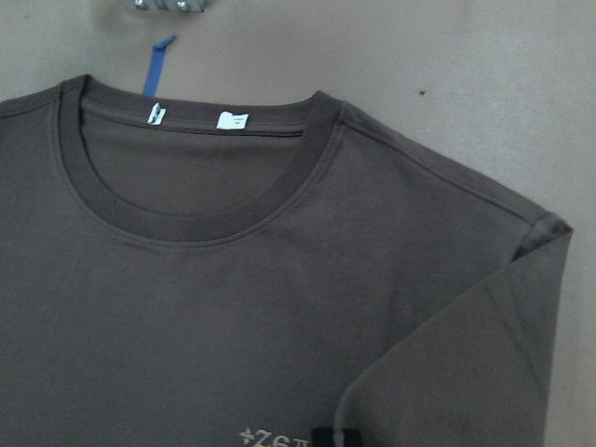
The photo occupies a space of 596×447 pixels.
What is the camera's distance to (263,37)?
1.006ft

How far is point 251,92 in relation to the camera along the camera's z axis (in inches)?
11.63

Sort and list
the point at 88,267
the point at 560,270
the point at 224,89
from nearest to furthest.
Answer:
the point at 560,270, the point at 88,267, the point at 224,89

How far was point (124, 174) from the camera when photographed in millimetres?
289

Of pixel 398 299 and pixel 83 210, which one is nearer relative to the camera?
pixel 398 299

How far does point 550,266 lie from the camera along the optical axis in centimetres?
23.3

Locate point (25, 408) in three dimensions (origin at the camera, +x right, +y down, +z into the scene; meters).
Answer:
(-0.160, 0.109, 0.251)

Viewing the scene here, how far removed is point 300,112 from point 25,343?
0.735 feet

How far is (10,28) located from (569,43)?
16.10 inches

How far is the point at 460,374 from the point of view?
20.3 centimetres

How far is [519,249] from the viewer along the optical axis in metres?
0.24

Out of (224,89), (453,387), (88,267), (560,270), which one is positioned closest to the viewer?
(453,387)

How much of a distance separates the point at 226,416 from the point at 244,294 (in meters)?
0.07

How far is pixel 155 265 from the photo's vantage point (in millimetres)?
267

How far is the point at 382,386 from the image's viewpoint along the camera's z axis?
0.591 ft

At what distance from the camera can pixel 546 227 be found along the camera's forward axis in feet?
0.79

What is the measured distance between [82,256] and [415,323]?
0.21 m

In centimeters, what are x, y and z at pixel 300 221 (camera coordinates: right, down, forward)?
(0.1, -0.1, 26.3)

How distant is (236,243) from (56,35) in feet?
0.74

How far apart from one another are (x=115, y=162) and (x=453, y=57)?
237 mm

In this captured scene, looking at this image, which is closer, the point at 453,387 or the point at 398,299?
the point at 453,387

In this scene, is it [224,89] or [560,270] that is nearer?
[560,270]

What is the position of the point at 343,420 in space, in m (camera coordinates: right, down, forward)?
(0.017, 0.077, 0.166)
